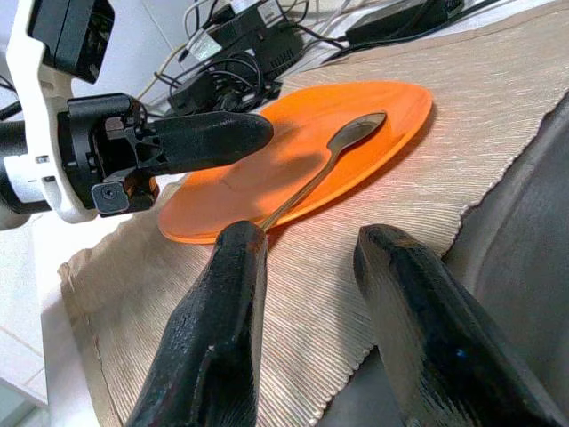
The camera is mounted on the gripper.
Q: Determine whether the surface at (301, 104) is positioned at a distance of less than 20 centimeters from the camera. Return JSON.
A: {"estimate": false}
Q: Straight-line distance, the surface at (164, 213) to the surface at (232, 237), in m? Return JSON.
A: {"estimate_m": 0.250}
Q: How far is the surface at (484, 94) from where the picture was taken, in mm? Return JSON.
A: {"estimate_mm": 244}
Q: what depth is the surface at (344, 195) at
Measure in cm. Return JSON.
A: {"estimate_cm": 23.0}
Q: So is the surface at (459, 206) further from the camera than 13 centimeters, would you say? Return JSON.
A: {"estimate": true}
